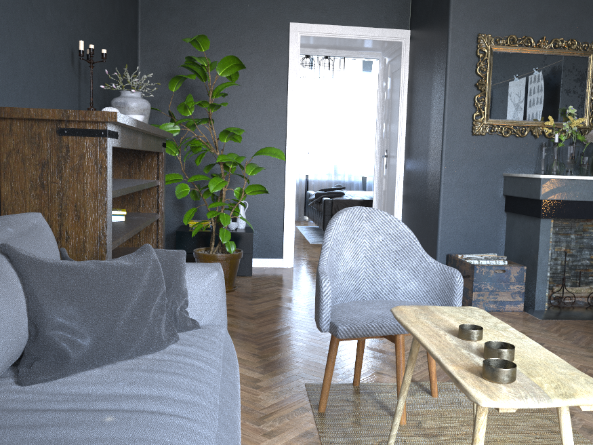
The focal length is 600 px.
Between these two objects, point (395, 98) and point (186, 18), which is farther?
point (395, 98)

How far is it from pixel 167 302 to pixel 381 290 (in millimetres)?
1099

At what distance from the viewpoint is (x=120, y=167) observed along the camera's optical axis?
419cm

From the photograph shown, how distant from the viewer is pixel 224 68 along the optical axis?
4414 millimetres

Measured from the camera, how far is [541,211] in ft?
13.6

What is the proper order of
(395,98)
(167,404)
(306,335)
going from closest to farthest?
(167,404), (306,335), (395,98)

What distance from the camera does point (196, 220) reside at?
213 inches

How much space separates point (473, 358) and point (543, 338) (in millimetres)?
2417

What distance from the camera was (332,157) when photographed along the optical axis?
33.6ft

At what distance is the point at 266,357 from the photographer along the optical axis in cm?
309

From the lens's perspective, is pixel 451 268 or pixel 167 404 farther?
pixel 451 268

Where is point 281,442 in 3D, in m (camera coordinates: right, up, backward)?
(-0.05, -0.79, -2.15)

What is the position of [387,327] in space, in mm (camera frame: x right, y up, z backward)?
(349, -402, -2283)

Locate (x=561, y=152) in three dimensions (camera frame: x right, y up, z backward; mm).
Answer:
(2114, 559, -4726)

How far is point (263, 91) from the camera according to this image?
18.3 ft

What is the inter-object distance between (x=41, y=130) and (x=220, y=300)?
0.97 m

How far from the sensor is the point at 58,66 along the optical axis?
316 cm

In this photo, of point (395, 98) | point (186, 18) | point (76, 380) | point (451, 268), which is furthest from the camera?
point (395, 98)

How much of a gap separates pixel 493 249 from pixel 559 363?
3.50m

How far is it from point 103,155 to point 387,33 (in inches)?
153

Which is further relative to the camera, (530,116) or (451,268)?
(530,116)

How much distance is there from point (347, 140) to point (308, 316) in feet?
21.9

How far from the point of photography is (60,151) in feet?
7.86
